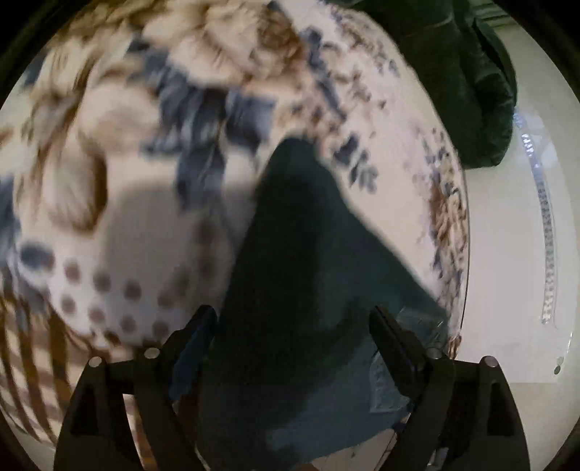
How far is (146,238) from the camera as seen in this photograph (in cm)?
10.6

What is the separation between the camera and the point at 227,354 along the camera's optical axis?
0.402 feet

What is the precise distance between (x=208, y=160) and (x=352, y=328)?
0.516 feet

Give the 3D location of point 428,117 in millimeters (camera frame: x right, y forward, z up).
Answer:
(318, 379, 300)

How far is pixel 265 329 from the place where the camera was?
0.132 meters

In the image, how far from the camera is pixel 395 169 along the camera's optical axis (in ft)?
0.844

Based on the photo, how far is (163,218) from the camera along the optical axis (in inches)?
4.39

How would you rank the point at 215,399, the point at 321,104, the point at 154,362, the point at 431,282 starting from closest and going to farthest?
the point at 154,362
the point at 215,399
the point at 321,104
the point at 431,282

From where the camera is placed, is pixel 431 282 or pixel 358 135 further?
pixel 431 282

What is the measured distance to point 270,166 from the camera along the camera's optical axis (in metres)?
0.153

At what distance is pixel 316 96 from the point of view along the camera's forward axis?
18.3 cm

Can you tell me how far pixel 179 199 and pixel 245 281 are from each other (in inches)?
2.59

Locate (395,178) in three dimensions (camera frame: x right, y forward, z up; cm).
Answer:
(13.4, 25.6, 8.8)

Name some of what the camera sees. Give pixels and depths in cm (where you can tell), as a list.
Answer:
- dark green garment (467, 83)
- patterned bedspread (119, 152): 9.3 cm

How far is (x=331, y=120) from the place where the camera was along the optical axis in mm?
193

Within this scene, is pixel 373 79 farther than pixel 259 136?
Yes

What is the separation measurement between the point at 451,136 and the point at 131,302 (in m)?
0.775

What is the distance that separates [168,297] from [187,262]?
0.078ft
